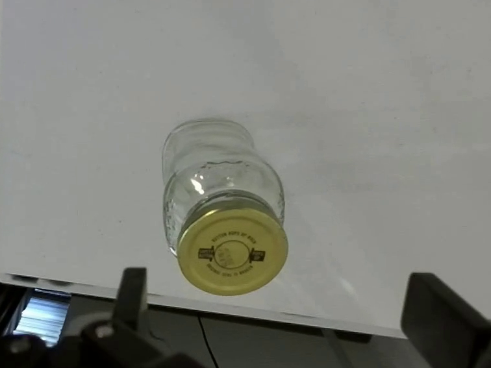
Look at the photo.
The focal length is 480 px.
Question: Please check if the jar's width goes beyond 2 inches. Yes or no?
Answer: yes

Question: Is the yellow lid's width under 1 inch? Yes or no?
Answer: no

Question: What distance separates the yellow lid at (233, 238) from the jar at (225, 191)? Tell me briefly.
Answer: Somewhere around 1.2 inches.

